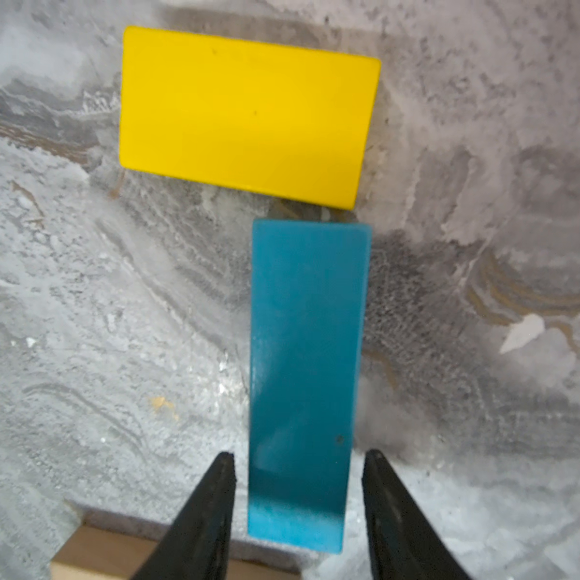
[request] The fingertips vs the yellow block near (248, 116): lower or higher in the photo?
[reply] Lower
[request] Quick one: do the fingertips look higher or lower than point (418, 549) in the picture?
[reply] Higher
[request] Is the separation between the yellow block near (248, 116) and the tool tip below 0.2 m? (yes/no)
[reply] Yes
